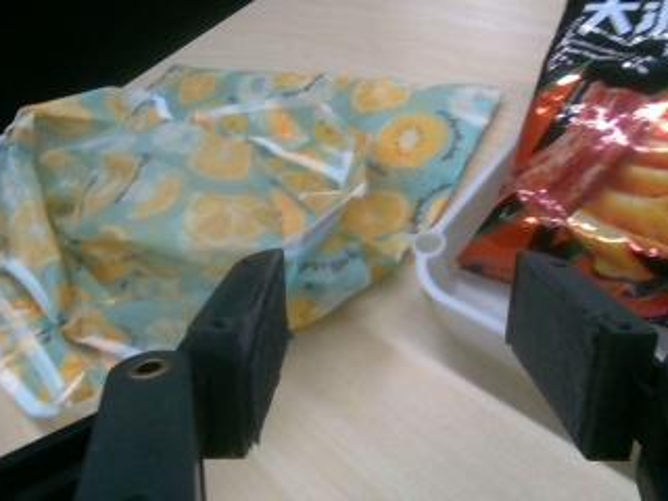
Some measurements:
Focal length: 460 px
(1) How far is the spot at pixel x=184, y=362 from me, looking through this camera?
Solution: 2.6 inches, roughly.
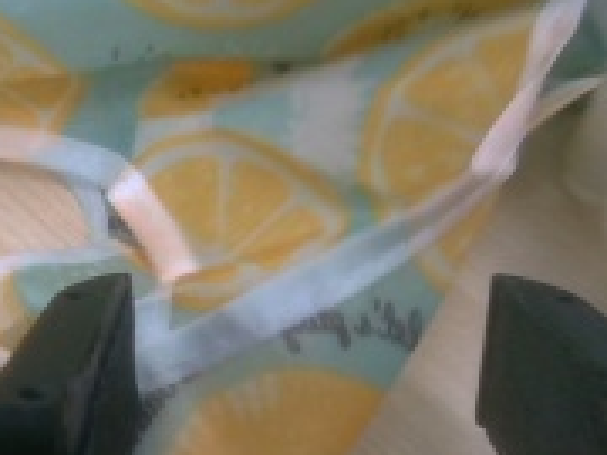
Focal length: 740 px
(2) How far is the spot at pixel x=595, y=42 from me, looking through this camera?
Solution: 6.0 inches, roughly.
